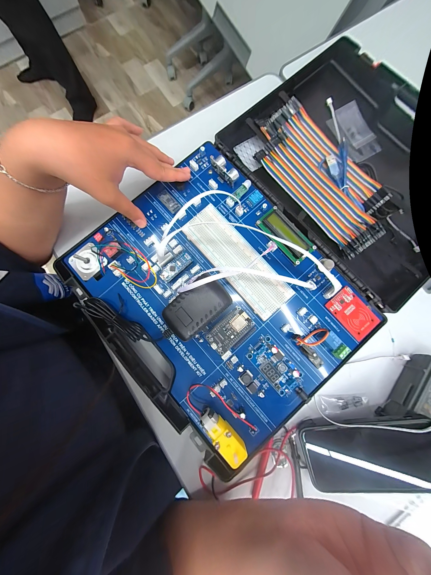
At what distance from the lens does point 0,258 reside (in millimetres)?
223

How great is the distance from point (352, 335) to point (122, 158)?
0.34m

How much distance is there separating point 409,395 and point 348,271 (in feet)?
0.58

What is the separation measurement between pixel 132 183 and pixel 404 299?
17.27 inches

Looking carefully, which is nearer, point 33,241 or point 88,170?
point 88,170

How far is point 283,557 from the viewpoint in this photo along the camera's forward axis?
130 mm

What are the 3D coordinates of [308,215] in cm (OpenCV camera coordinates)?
(14.0, -10.9, 28.6)

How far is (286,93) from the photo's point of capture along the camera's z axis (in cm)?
31.1

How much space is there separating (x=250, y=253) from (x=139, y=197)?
17.8 cm

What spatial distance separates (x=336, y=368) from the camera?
0.24 m

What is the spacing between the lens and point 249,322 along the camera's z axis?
0.23m

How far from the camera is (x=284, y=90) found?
0.982 feet

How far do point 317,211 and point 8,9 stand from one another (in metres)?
1.27

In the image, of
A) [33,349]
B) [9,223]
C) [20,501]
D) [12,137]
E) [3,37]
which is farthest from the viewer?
[3,37]

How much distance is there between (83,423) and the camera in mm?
200

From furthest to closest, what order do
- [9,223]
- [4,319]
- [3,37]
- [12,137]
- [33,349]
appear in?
1. [3,37]
2. [9,223]
3. [33,349]
4. [4,319]
5. [12,137]

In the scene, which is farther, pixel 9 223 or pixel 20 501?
pixel 9 223

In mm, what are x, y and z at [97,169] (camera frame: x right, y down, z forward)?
(-118, -119, 190)

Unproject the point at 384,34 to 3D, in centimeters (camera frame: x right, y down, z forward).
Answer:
(33.5, -50.3, 37.6)

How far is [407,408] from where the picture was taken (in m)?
0.24

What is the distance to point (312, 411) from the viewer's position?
267 millimetres

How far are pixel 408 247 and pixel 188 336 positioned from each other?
33.8cm

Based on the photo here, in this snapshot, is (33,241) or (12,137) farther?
(33,241)
